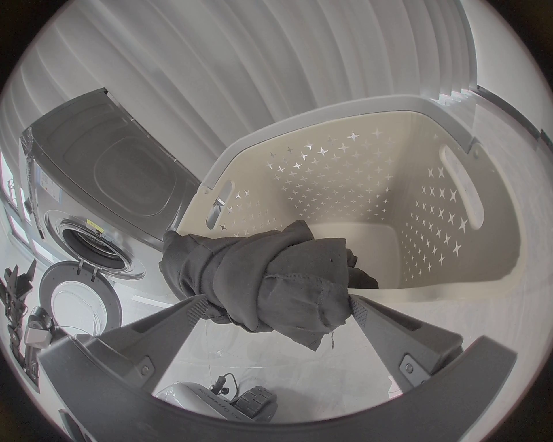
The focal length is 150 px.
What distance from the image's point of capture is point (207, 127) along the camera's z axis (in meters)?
0.511

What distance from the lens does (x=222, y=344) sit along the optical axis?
0.418 m

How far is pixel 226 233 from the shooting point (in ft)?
0.947

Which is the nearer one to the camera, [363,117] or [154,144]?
[363,117]

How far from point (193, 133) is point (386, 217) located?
2.570 ft

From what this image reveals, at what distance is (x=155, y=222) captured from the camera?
1.200ft

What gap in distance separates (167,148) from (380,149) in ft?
2.305

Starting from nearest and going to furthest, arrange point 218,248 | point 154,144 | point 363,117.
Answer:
point 218,248
point 363,117
point 154,144

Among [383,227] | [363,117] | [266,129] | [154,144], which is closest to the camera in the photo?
[363,117]

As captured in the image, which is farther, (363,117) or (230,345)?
(230,345)

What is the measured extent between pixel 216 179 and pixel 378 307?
0.987ft

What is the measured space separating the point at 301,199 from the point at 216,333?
1.843 ft

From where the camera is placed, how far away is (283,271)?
0.112 meters

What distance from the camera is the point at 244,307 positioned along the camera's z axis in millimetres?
114

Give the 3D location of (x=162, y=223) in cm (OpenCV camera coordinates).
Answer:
(-34.5, 0.9, 38.3)

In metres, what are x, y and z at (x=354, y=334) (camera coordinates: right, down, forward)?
(0.192, 0.281, 0.286)

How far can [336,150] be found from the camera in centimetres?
24.8

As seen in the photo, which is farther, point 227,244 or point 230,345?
point 230,345

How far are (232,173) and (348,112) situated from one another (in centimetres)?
24.4

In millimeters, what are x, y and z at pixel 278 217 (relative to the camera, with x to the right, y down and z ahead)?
(6, -8, 428)

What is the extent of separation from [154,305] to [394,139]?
1.298m

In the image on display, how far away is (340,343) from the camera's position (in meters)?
0.289

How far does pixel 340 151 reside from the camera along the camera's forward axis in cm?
24.9
